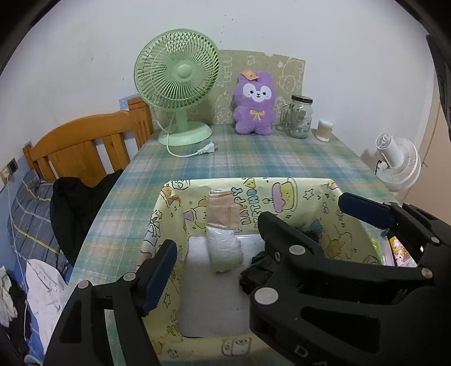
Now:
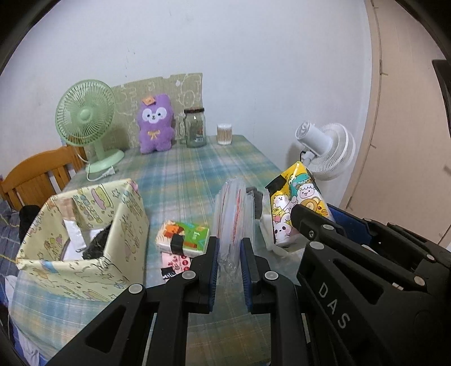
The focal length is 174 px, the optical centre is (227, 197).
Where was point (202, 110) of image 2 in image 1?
[311, 101]
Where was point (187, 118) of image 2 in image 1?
[294, 106]
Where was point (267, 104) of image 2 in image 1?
[355, 107]
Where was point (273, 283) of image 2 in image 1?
on the gripper
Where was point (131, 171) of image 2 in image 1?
[239, 153]
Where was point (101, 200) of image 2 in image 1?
[283, 200]
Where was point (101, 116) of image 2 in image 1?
[201, 78]
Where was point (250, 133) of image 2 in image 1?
[336, 132]
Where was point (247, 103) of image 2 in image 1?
[340, 102]
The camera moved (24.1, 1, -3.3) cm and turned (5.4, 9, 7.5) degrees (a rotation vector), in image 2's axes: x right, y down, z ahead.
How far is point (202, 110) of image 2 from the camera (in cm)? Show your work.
Same point in image 1: (311, 101)
Lens distortion: too large to triangulate
Estimated depth: about 53.7 cm
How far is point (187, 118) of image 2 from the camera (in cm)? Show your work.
Same point in image 1: (294, 106)
Lens distortion: too large to triangulate
Estimated depth: about 54.8 cm
